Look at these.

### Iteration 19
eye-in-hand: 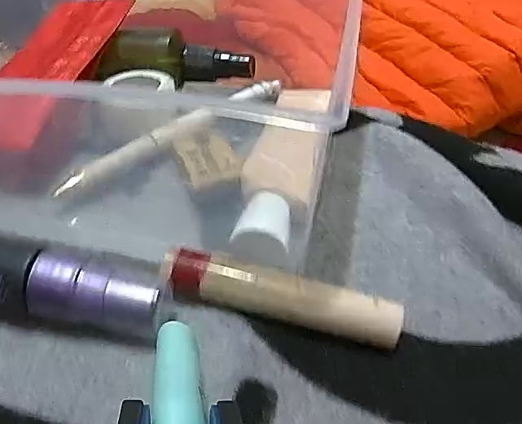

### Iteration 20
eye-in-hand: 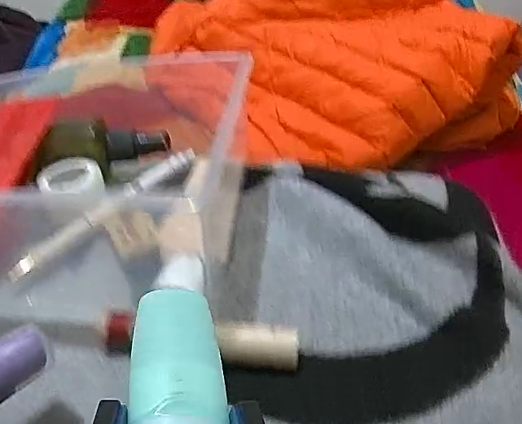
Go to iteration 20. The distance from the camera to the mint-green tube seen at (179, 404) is 110mm.
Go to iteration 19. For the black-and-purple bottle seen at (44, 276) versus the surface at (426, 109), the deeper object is the surface at (426, 109).
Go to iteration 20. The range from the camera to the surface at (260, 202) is 287mm.
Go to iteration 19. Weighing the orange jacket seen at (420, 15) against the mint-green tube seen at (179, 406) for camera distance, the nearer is the mint-green tube.
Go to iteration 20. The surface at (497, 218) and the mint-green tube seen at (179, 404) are 445mm apart.
